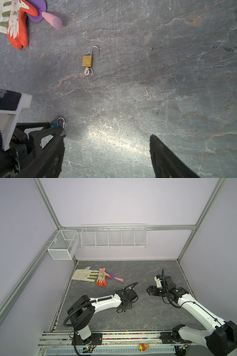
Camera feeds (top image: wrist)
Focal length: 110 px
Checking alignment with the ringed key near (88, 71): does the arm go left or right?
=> left
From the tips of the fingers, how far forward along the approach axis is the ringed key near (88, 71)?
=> 0.175 m
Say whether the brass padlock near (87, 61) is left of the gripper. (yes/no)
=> yes
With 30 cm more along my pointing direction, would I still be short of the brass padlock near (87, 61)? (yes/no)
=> no
